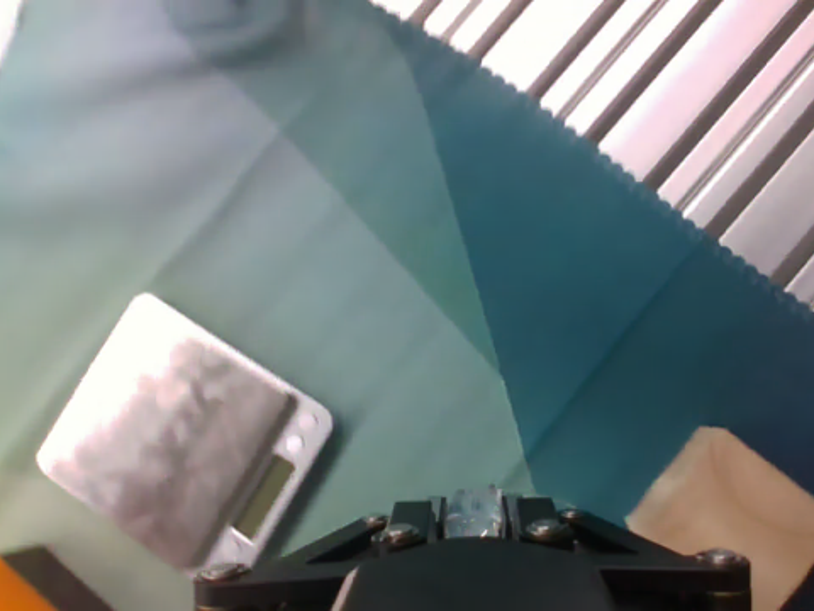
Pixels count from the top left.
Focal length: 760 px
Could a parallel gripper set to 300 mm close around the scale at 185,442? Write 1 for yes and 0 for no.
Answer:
1
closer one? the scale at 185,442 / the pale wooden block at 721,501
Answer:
the pale wooden block
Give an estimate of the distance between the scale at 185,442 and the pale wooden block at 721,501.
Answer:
~259 mm
